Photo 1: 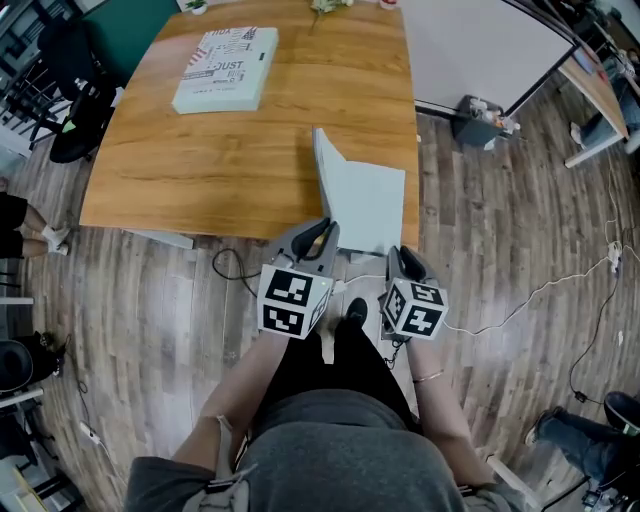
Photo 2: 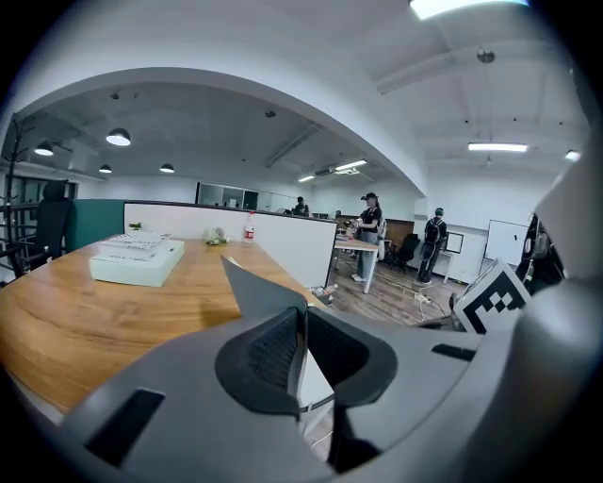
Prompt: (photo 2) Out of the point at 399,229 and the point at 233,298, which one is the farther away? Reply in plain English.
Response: The point at 399,229 is more distant.

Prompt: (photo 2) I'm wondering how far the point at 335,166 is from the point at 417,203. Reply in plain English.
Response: Looks like 9.3 feet.

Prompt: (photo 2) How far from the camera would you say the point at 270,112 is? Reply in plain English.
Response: Roughly 6.8 feet.

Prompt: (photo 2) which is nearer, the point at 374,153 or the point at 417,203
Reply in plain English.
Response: The point at 374,153, I think.

